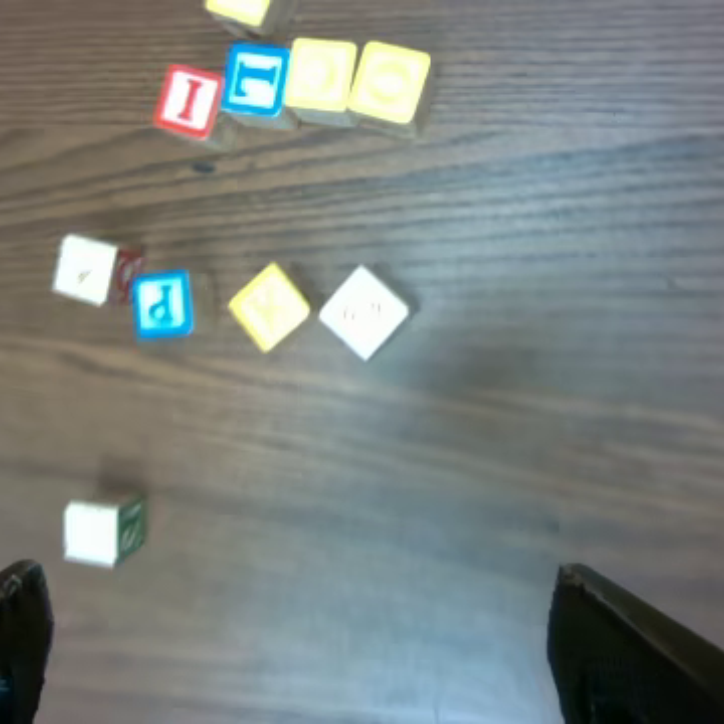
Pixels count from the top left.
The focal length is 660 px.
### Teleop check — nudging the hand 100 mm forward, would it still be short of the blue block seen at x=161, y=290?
yes

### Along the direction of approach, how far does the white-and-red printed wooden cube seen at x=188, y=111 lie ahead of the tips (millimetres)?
~253 mm

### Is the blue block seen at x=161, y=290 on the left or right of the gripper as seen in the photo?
left

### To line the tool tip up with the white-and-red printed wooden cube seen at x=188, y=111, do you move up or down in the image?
up

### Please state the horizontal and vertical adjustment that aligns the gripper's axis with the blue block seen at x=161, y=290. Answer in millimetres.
67 mm to the left; 30 mm down

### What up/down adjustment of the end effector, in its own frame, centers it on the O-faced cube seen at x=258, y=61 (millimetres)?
72 mm up

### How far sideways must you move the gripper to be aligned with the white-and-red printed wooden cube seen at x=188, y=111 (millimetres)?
52 mm to the left

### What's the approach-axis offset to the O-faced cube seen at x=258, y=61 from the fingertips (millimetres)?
~250 mm

